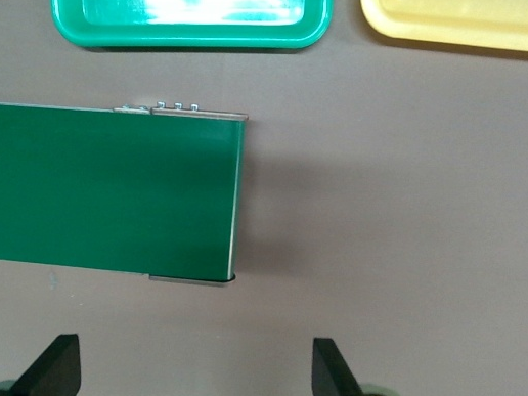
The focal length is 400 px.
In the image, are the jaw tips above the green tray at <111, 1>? no
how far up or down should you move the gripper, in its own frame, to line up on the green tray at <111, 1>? 226 millimetres up
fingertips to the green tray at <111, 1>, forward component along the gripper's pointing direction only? 240 millimetres
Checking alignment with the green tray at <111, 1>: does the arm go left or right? left
